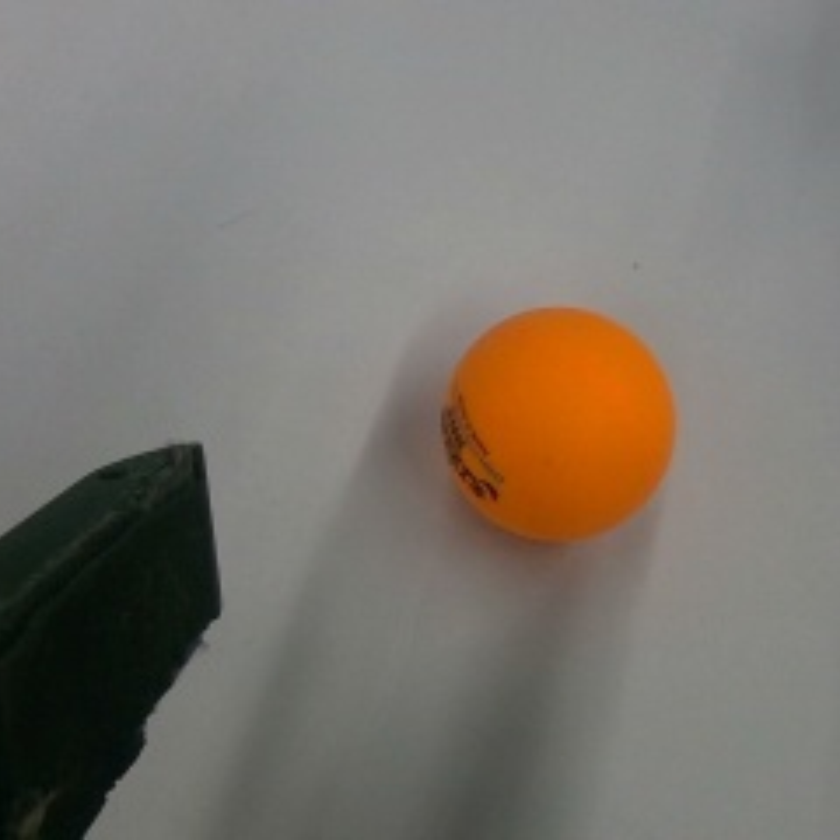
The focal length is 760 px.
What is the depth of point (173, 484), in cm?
7.7
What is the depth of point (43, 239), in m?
0.154
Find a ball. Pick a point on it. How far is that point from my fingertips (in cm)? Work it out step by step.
Where the fingertips would meet: pixel (583, 470), depth ≈ 11.4 cm
Ball: pixel (565, 421), depth ≈ 11.8 cm
Ahead = object depth - fingertip depth = 11.8 - 11.4 = 0.4 cm
Right of the fingertips ≈ -0.2 cm
Down from the fingertips ≈ -0.7 cm
Straight-line distance = sqrt(ahead^2 + right^2 + down^2) = sqrt(0.4^2 + (-0.2)^2 + (-0.7)^2) = 0.8 cm
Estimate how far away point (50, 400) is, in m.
0.143
